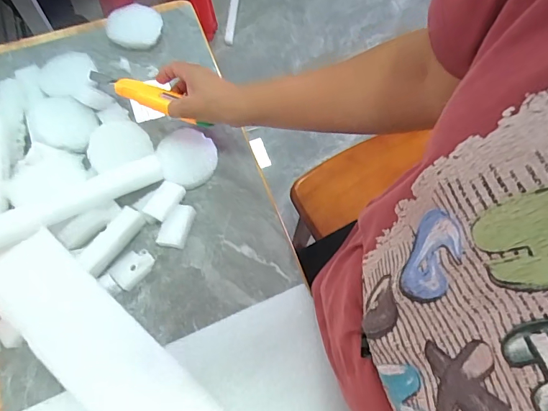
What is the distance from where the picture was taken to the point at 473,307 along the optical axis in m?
0.191

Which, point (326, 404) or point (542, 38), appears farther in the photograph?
point (326, 404)

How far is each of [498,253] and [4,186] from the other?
51.8 centimetres

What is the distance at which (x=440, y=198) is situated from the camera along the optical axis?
0.196m

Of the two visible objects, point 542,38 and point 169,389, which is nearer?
point 542,38

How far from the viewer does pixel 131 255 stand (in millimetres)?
481

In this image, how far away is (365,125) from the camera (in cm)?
39.8

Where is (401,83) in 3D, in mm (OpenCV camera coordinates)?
(106, -102, 349)

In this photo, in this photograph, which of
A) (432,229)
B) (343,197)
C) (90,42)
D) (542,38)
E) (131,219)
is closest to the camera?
(542,38)

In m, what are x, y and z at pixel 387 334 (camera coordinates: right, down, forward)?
(0.066, 0.075, 0.245)

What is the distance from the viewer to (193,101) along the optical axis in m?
0.472

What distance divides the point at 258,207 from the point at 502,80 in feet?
1.216

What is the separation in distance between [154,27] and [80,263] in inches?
15.41

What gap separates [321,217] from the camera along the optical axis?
862 mm

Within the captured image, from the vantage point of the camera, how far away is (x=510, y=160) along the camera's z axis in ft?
0.546

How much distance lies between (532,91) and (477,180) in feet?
0.128

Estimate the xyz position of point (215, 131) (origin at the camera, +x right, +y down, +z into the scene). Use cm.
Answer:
(-8.0, -10.1, 56.0)

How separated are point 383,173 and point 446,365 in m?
0.691

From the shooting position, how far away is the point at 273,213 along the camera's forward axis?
524 mm

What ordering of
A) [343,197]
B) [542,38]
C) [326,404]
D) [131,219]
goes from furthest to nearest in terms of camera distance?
[343,197], [131,219], [326,404], [542,38]

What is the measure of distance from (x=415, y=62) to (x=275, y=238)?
25.6 centimetres

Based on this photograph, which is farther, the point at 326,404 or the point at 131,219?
the point at 131,219

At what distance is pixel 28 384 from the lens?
43.9 centimetres
